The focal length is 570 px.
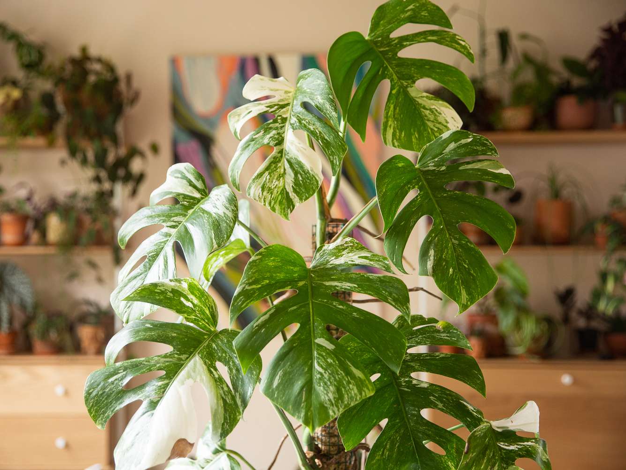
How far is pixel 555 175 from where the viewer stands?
2.94 m

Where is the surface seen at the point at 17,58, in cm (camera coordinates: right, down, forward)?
(-150, -89, 289)

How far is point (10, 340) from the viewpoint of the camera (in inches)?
108

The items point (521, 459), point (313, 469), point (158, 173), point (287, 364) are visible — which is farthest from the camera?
point (158, 173)

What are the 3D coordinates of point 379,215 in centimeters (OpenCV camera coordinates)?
(33, -10, 286)

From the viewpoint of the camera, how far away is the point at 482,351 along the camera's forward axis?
8.70 feet

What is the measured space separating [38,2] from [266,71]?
1252 millimetres

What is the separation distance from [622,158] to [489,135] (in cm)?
79

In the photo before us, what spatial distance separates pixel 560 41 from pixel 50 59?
2.61m

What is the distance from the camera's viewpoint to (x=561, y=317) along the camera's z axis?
286cm

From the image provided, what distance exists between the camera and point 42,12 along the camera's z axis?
295 cm

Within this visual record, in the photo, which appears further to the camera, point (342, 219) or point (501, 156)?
point (501, 156)

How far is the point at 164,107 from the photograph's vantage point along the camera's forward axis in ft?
9.76

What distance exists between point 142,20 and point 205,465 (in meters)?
2.59

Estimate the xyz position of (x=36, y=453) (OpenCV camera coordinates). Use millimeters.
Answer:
(-1252, 990, 2572)

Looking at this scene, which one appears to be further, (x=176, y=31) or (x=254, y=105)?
(x=176, y=31)

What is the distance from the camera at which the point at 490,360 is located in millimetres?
2614

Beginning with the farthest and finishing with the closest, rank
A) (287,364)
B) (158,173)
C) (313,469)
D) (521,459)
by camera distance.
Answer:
(158,173)
(521,459)
(313,469)
(287,364)

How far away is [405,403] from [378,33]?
0.58 m

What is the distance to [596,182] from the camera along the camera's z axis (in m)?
2.95

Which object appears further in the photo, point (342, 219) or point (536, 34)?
point (536, 34)

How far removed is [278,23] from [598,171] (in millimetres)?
1797

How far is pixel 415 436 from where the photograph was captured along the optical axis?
2.65 feet
